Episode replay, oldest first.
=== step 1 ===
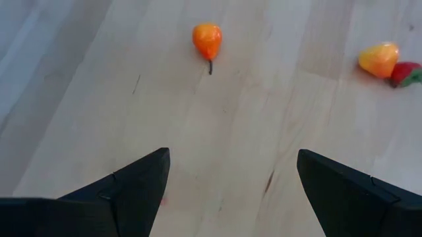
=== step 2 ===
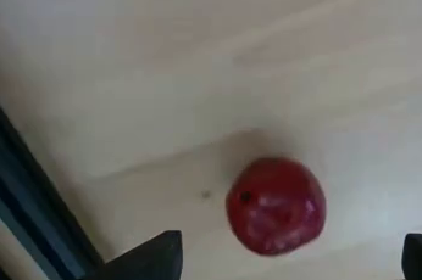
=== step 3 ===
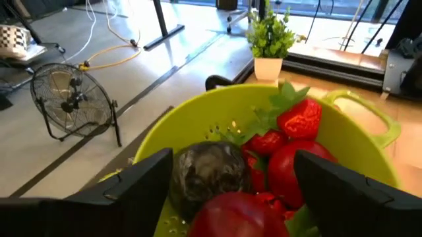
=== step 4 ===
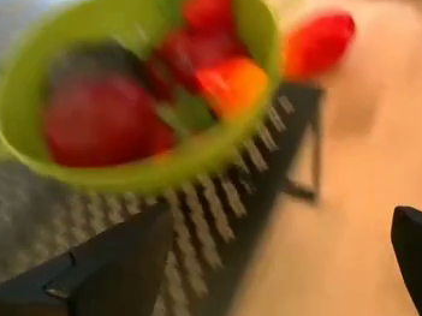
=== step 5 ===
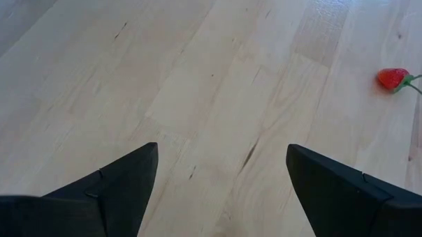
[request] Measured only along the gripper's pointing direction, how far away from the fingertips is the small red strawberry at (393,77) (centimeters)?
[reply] About 12.6 cm, forward only.
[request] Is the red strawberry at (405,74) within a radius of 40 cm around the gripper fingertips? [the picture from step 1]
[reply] Yes
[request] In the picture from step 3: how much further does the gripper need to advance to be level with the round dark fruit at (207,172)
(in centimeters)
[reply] About 0.8 cm along the axis.
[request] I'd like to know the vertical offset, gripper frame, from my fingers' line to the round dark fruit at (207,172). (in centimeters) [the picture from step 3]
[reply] About 1.4 cm down.
